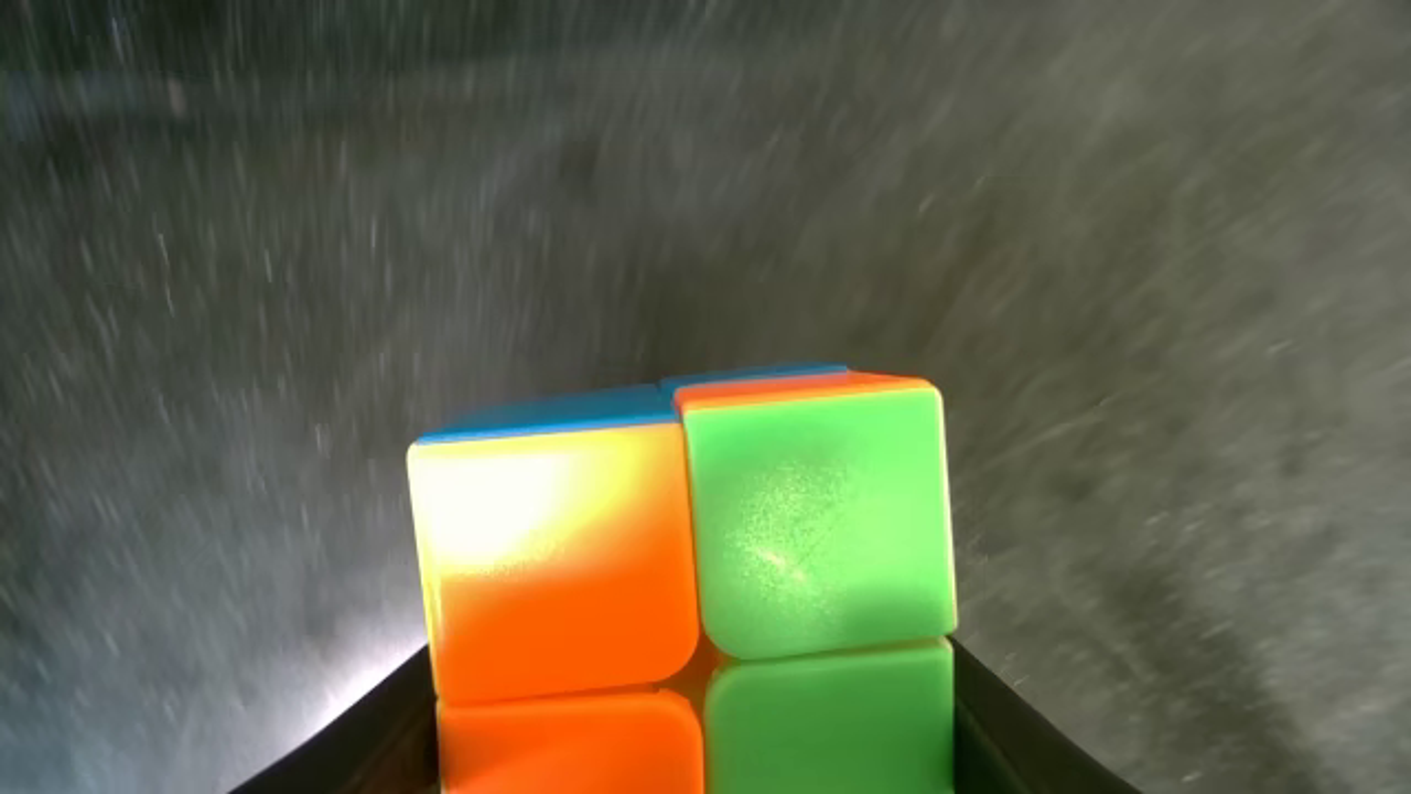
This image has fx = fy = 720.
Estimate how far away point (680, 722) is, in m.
0.07
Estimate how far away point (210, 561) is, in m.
0.17
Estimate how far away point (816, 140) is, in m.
0.19
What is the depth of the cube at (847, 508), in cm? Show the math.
Actual size ≈ 2.7 cm
Opposite edges: (696, 525), (943, 498)
Size in pixels = √((943 - 696)² + (525 - 498)²) = 248 px
Depth = focal length · actual size / size in pixels = 720 · 2.7 / 248 = 7.8 cm
